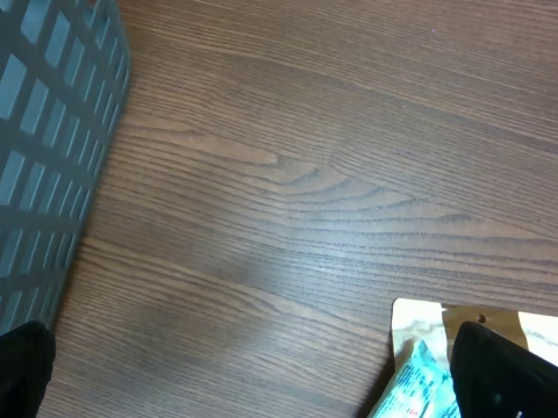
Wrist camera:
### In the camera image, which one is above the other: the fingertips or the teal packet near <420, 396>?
In the camera image, the fingertips are above the teal packet near <420, 396>.

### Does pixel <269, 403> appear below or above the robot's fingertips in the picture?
In the picture, pixel <269, 403> is below the robot's fingertips.

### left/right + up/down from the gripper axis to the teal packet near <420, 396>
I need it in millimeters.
You'd move 138 millimeters right and 191 millimeters down.

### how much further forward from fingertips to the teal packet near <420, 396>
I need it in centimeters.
It's 13.1 centimeters.

